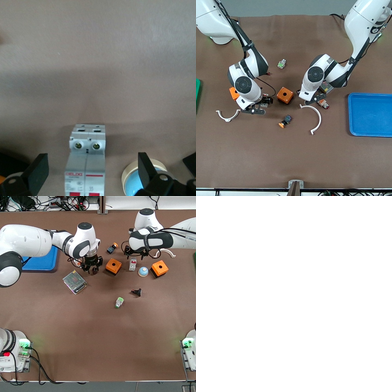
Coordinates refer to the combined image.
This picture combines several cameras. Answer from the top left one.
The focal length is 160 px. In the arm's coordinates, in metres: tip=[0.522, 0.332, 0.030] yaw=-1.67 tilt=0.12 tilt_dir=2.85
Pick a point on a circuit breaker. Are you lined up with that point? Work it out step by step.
Circuit breaker: at (86, 163)
Spot straight below the gripper: (93, 156)
Offset right in the picture: about -0.004 m
Offset up in the picture: about 0.005 m (measured parallel to the ground, though from here the point appears below the landing spot)
Picture right, in the arm's axes = (cos(yaw), sin(yaw)) = (cos(-1.67), sin(-1.67)) = (-0.099, -0.995)
Picture up, in the arm's axes = (-sin(yaw), cos(yaw)) = (0.995, -0.099)
Move = offset right * picture right + offset up * picture up = -0.004 * (-0.099, -0.995) + 0.005 * (0.995, -0.099) = (0.005, 0.003) m
Goal = tip + move = (0.522, 0.332) + (0.005, 0.003) = (0.527, 0.335) m
Distance to move = sqrt(0.005^2 + 0.003^2) = 0.006 m
Lined up (within 0.02 m)? 0.006 < 0.02, so yes
